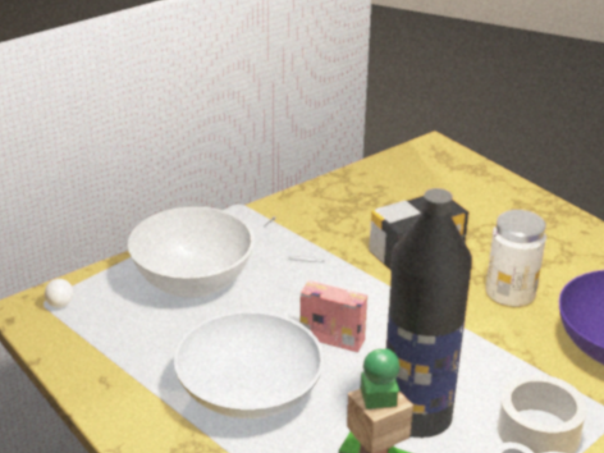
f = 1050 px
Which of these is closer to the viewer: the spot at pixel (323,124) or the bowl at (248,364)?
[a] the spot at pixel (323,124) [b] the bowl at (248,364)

b

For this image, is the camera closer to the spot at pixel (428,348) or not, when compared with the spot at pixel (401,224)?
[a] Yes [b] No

a

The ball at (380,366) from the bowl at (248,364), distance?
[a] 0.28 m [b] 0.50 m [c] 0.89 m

a

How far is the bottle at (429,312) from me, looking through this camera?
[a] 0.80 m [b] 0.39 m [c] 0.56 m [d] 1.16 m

d

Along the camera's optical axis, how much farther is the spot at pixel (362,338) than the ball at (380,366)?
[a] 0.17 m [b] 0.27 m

b

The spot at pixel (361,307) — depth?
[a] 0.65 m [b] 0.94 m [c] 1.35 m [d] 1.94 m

c

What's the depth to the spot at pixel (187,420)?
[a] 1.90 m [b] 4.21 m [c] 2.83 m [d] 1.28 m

d

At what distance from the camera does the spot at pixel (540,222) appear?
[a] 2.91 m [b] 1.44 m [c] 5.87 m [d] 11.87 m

b

